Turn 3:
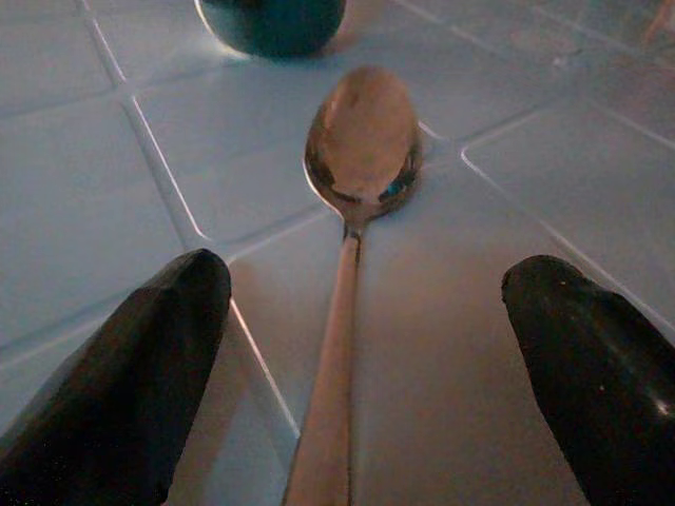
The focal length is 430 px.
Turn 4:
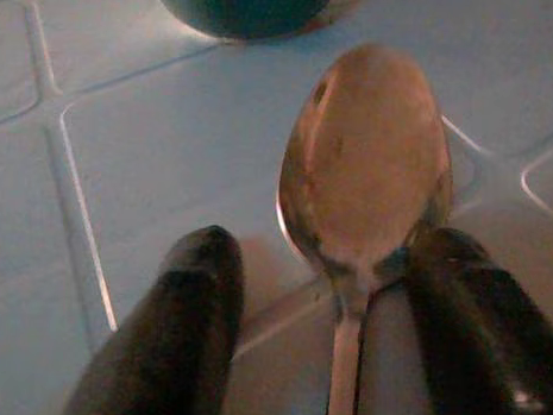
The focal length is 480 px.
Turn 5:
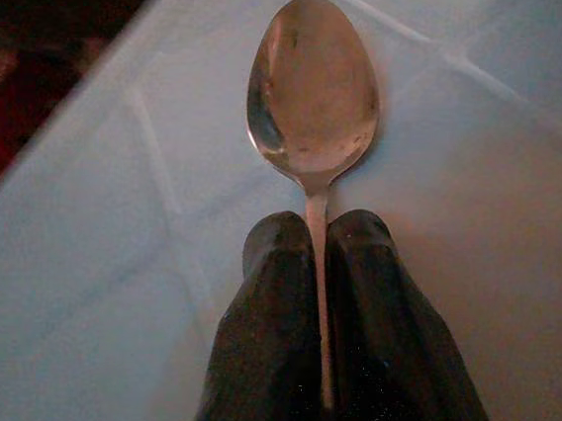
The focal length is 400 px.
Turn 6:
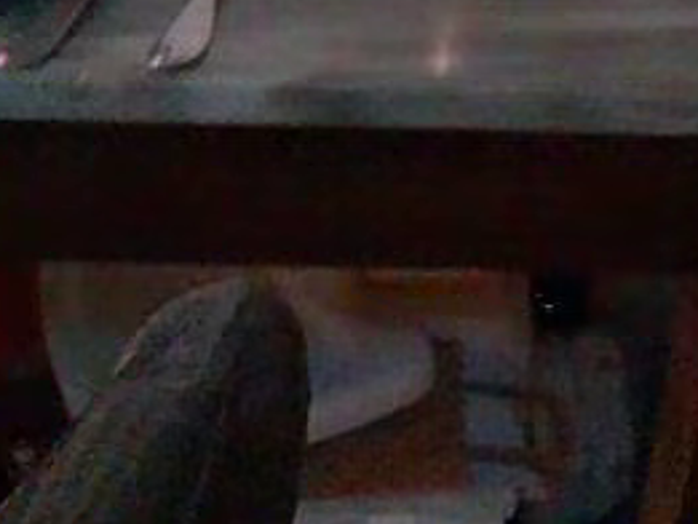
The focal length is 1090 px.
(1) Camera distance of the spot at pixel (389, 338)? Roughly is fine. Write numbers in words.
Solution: nine hundred sixty-five millimetres
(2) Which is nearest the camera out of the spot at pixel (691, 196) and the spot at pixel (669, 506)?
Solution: the spot at pixel (691, 196)
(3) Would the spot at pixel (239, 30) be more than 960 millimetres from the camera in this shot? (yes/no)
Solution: no
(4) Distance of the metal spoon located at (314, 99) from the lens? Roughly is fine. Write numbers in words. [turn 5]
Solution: one hundred nineteen millimetres
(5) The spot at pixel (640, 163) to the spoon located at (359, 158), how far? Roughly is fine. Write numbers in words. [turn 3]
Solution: one hundred twenty-four millimetres
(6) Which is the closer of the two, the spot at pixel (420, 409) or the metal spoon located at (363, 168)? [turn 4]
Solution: the spot at pixel (420, 409)
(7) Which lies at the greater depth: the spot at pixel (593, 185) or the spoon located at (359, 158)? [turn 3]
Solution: the spot at pixel (593, 185)
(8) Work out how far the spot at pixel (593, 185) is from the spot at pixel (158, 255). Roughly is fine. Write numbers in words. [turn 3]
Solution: one hundred fifty-five millimetres
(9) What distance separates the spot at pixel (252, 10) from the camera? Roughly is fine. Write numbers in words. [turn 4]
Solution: one hundred eighty millimetres
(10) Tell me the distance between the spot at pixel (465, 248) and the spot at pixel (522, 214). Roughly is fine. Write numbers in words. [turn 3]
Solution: thirty millimetres
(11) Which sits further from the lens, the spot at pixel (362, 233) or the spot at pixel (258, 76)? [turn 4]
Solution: the spot at pixel (258, 76)
